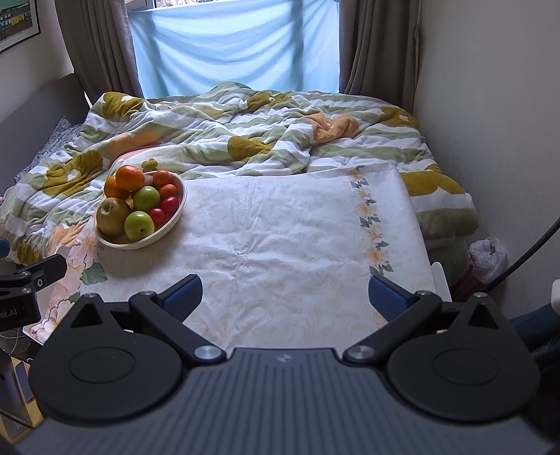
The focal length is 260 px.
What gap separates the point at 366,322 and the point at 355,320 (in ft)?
0.051

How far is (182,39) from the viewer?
125.0cm

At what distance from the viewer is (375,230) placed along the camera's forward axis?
1.334ft

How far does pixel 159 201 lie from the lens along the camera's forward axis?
1.427 ft

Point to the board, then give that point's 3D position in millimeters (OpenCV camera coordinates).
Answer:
[298, 228], at (24, 20, 419)

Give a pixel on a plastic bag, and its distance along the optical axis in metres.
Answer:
[488,259], 0.624 metres

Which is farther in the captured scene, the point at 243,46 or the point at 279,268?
the point at 243,46

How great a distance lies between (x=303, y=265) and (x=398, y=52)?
4.499 ft

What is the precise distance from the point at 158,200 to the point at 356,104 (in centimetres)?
105.5

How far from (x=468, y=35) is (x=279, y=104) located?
35.52 inches

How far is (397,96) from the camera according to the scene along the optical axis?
4.335 ft

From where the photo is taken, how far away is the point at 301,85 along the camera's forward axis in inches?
58.93

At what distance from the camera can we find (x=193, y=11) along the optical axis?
1.125 meters

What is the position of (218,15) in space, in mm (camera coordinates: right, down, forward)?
(-379, -1167, 1162)

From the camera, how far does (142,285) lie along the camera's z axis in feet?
1.141

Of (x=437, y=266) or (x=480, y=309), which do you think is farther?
(x=437, y=266)

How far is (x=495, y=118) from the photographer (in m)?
0.611

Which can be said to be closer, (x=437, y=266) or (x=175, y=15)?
(x=437, y=266)

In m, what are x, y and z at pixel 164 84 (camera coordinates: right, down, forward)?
(-0.794, -0.874, 1.460)

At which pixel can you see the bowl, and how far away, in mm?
(177,214), 404 mm
